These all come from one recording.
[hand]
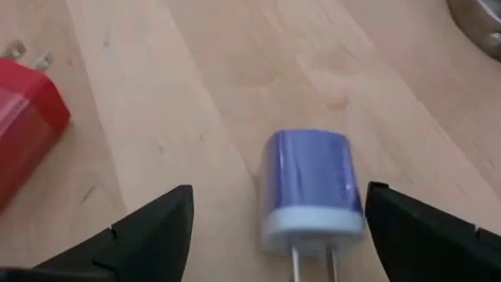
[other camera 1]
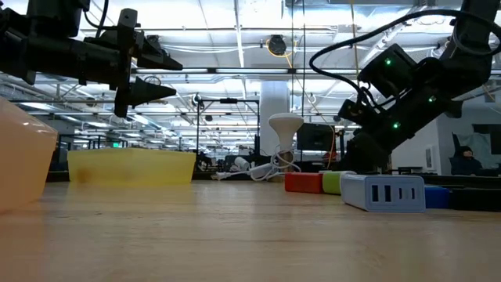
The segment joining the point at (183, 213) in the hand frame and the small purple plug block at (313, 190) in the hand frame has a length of 3.9 cm.
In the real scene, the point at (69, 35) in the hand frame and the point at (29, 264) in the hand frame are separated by 10.3 cm, point to point.
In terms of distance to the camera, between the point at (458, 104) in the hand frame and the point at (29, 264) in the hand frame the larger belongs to the point at (458, 104) in the hand frame.
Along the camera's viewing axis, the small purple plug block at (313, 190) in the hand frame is 10.3 cm out.
